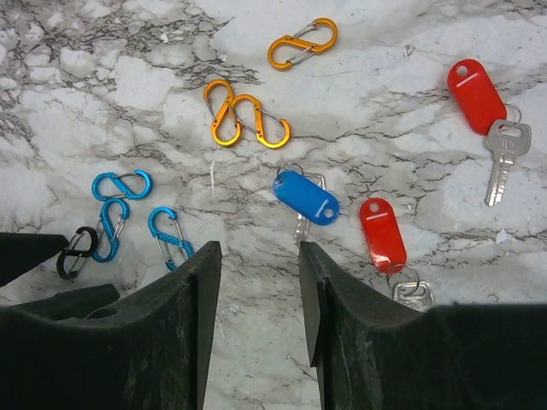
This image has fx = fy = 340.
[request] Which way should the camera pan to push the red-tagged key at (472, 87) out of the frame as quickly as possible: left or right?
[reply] left
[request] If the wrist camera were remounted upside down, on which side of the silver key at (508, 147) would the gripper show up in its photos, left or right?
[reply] right
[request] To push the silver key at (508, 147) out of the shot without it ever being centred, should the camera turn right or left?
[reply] left
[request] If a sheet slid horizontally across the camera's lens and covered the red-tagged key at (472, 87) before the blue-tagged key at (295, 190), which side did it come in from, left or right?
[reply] right
